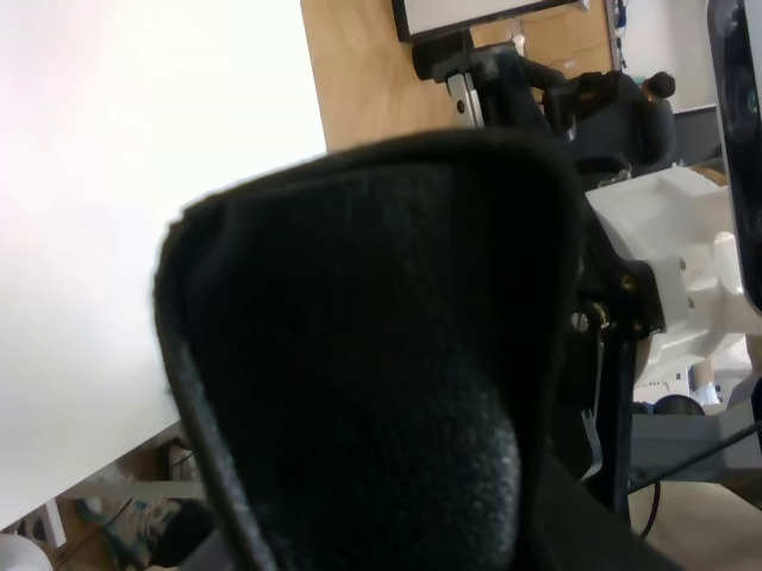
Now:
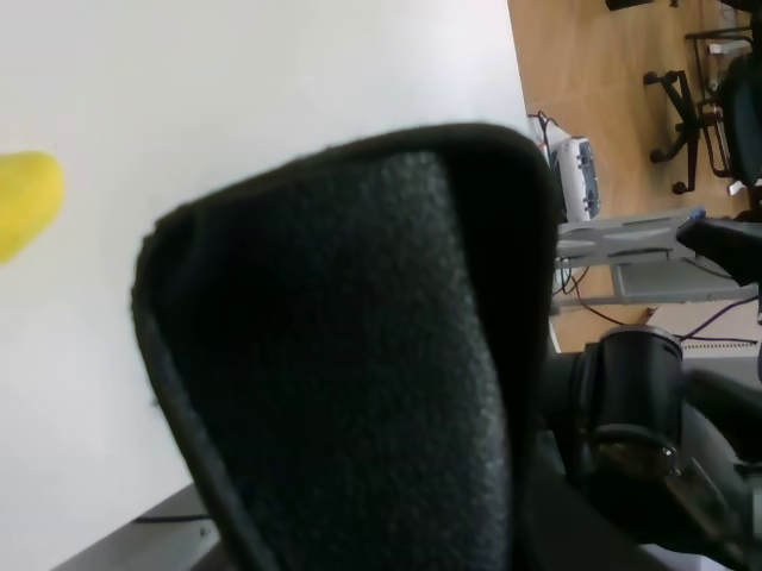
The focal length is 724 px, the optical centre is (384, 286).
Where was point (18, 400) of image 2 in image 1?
out of view
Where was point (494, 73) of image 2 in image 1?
[302, 131]
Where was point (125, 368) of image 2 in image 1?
out of view
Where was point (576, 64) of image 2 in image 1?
[391, 125]
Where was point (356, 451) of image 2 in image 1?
moved
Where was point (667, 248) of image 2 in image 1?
hidden
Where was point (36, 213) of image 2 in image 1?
out of view
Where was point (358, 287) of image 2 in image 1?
moved
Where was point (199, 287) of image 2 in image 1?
on the gripper
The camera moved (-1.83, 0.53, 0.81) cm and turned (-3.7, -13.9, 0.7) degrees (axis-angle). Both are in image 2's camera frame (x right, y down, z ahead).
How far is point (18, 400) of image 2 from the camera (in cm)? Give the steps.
In image 1: out of view, so can't triangulate
Depth by eye ≈ 35.6 cm
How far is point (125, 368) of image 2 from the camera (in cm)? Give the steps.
In image 1: out of view, so can't triangulate
Depth by eye ≈ 40.5 cm
